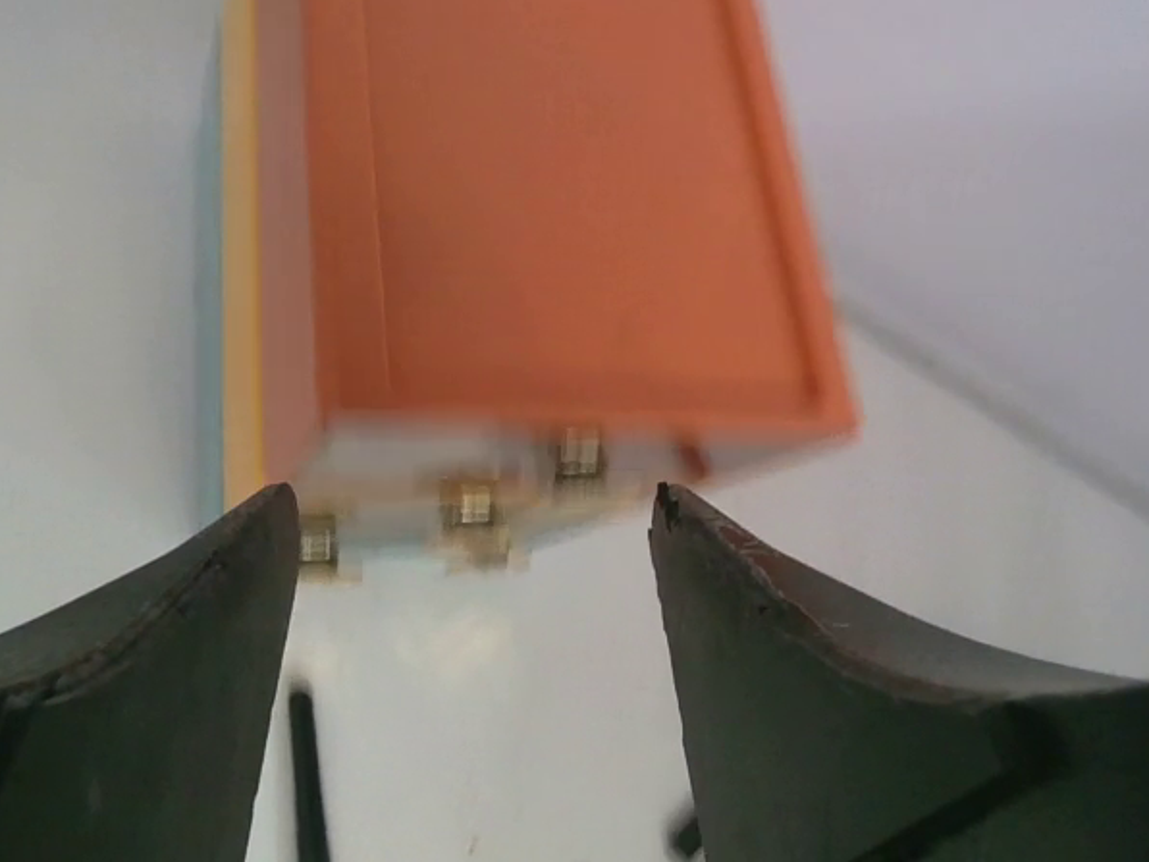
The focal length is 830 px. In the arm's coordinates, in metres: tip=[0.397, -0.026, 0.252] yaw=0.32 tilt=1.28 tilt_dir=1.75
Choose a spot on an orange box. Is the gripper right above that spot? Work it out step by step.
Orange box: at (531, 326)
Spot straight below the gripper: (242, 631)
Gap right in the picture ≈ 0.031 m
Gap up in the picture ≈ 0.056 m
Picture right, in the arm's axes = (cos(yaw), sin(yaw)) = (cos(0.32), sin(0.32)) = (0.949, 0.315)
Picture up, in the arm's axes = (-sin(yaw), cos(yaw)) = (-0.315, 0.949)
Move = gap right × picture right + gap up × picture up = 0.031 × (0.949, 0.315) + 0.056 × (-0.315, 0.949) = (0.012, 0.063) m
Goal = tip + move = (0.397, -0.026) + (0.012, 0.063) = (0.409, 0.037) m
Distance to move = √(0.012² + 0.063²) = 0.064 m
Lined up (within 0.02 m)? 0.064 ≥ 0.02, so no
